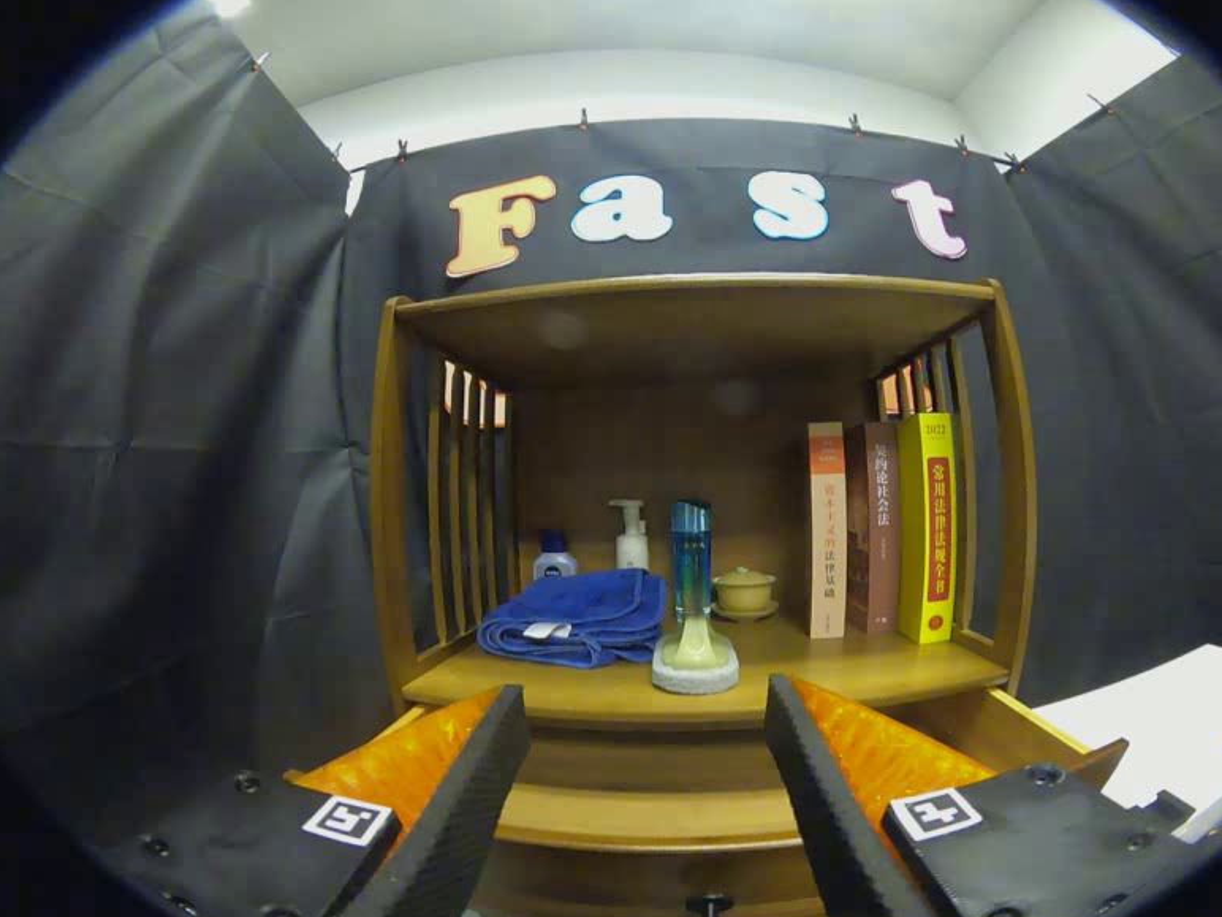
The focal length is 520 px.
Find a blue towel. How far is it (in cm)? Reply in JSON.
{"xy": [608, 602], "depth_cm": 54.6}
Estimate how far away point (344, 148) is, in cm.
144.4
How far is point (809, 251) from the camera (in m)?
1.144
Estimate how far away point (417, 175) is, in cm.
135.2
